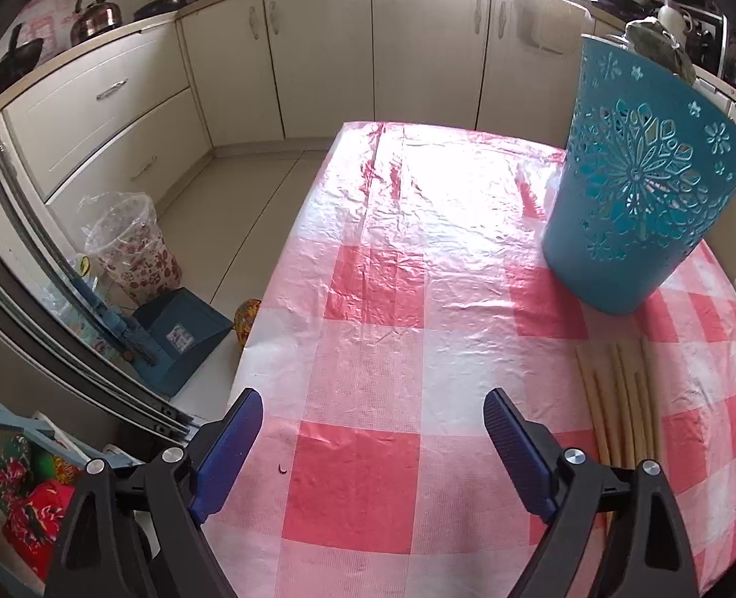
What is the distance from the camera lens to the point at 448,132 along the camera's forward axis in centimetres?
31.0

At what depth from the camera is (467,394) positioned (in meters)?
0.140

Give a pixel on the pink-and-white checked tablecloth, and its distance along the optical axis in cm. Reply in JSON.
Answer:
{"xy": [373, 294], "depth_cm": 17.6}

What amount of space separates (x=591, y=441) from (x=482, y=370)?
77 millimetres

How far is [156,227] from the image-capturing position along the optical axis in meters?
0.623

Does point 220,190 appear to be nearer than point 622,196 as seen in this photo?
No

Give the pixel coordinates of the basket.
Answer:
(637, 185)

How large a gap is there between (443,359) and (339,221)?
0.119 meters

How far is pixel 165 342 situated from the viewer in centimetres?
63.6

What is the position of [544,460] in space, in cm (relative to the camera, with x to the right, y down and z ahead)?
(4.9, 4.4, 6.6)

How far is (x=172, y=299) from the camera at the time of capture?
716 millimetres

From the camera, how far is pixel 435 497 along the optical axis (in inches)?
4.33

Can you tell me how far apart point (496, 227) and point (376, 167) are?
118 millimetres

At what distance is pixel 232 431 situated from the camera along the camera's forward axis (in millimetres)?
84

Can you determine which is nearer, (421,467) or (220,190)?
(421,467)

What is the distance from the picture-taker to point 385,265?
0.189 meters

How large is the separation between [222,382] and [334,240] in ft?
1.782

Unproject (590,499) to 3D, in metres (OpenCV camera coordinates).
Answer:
(0.053, 0.048, 0.047)

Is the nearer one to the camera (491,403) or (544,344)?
(491,403)
